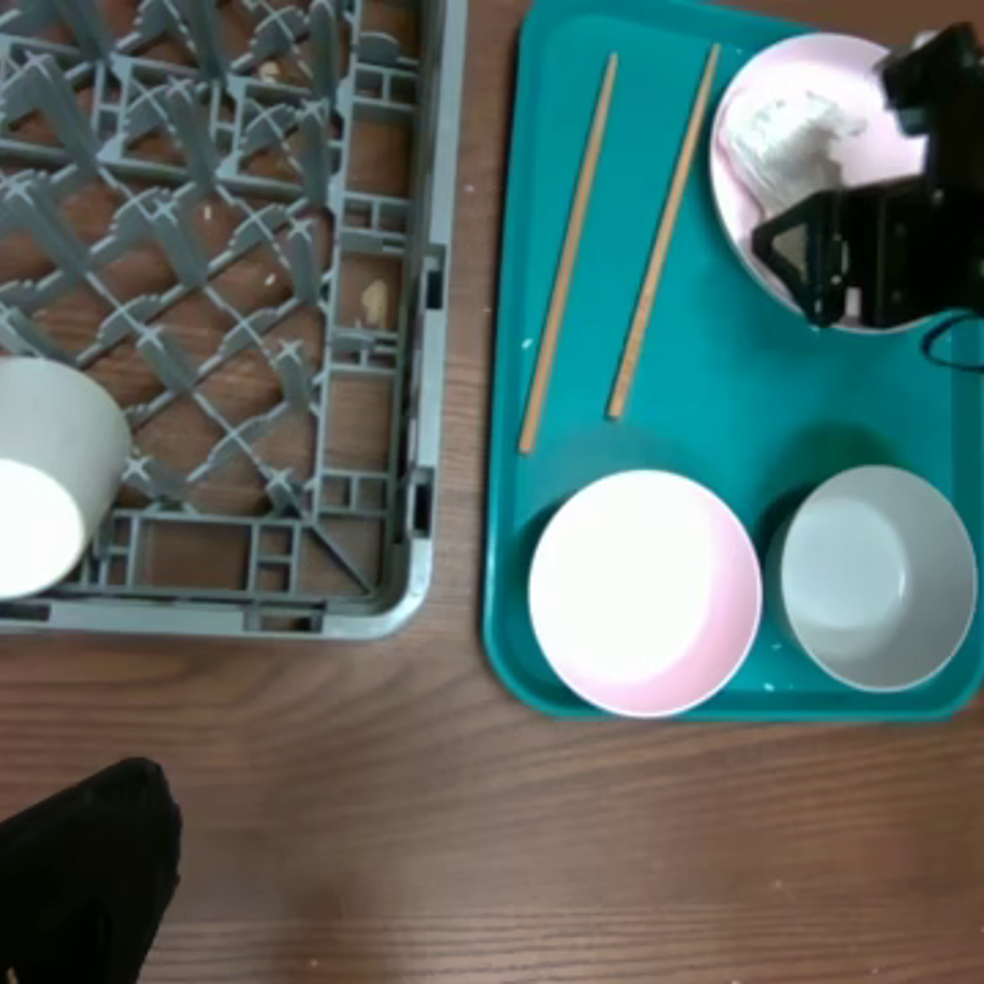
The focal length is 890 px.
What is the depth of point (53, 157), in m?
0.412
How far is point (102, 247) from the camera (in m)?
0.413
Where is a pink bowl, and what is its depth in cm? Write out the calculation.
Pixel: (646, 599)
Opposite edges: (561, 510), (729, 678)
Apparent span = √((729 - 561)² + (678 - 510)²) = 238 px
True span ≈ 12.0 cm
Distance from the camera = focal length × true span / apparent span = 890 × 12.0 / 238 = 44.9 cm
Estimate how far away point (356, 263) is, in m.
0.457
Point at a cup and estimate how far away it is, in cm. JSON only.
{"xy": [20, 441], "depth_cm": 31.9}
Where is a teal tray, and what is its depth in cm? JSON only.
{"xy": [774, 400], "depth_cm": 51.9}
